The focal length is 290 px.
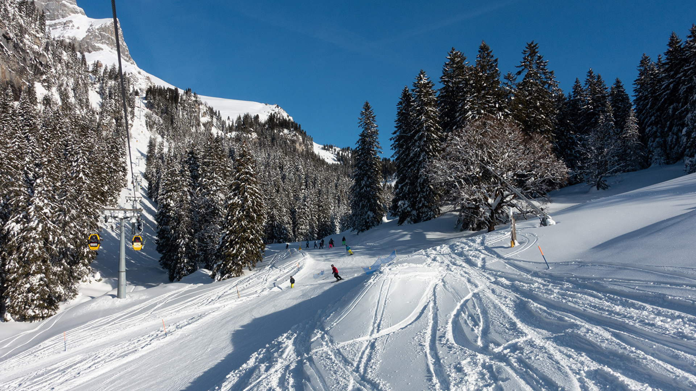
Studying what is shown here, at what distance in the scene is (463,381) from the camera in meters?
5.48

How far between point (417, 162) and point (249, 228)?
58.2ft

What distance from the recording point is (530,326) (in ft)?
23.4

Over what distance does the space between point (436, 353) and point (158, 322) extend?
17023 mm

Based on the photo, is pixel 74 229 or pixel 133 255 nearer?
pixel 74 229

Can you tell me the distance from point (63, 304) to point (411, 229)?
3139 cm

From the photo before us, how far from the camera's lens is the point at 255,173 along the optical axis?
29.0 meters

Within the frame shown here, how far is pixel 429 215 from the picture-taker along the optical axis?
2942 centimetres

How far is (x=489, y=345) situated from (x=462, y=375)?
1.35m

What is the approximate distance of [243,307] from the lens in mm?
17000

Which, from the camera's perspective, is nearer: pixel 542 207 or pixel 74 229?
pixel 542 207

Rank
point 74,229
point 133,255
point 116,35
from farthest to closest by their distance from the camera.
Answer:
point 133,255
point 74,229
point 116,35

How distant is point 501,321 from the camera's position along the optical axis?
7797mm

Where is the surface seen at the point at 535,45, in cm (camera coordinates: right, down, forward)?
(2261, -1815, 3438)

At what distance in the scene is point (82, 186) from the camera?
31.4 meters

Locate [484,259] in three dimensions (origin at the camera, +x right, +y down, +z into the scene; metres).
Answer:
(7.14, 3.35, 14.95)

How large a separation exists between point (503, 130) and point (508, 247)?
10624 mm

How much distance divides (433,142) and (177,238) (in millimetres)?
30099

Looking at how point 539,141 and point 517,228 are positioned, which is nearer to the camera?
point 517,228

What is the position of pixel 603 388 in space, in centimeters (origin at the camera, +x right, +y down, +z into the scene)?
(409, 310, 458)

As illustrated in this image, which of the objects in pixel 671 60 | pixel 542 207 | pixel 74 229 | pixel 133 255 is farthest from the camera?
pixel 133 255

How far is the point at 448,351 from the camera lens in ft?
22.1

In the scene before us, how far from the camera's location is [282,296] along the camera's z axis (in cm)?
1767
